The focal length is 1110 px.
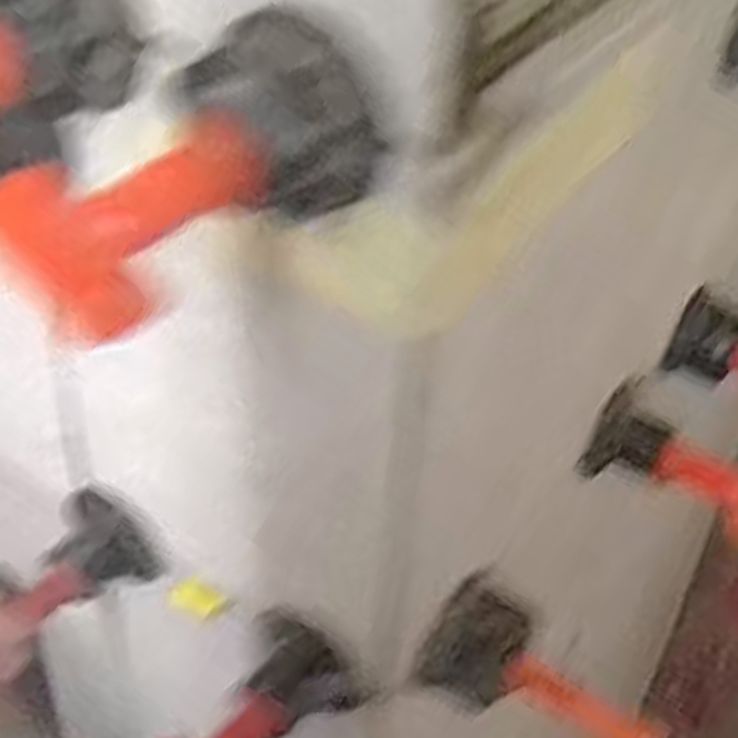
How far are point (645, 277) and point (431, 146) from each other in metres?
0.178

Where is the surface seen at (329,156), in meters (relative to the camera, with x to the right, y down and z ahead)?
(-0.006, -0.032, 0.167)

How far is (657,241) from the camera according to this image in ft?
1.060

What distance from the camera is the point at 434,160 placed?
0.552 ft

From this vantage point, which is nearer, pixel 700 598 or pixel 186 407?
pixel 186 407

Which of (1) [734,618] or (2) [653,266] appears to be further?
(1) [734,618]

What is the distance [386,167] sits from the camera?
0.562 ft

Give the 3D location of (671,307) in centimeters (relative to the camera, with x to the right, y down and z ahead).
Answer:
(9.8, -2.0, 35.6)

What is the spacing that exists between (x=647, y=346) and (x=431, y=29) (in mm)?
214

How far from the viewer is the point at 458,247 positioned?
18.4 cm

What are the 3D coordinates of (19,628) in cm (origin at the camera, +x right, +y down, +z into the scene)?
(-8.8, 6.5, 27.9)

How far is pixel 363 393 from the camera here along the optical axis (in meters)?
0.203

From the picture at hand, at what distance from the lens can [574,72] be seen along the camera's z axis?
0.642 feet

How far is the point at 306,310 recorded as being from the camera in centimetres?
20.2

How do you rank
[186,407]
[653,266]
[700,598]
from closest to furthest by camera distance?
[186,407]
[653,266]
[700,598]

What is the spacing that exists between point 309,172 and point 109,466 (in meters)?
0.146

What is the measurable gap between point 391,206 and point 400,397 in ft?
0.129

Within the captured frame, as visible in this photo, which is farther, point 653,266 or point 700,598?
point 700,598

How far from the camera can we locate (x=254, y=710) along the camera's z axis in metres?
0.260

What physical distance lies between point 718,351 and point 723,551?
509 millimetres

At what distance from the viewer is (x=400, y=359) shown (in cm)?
19.4

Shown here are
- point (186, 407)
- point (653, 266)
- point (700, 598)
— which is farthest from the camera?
point (700, 598)
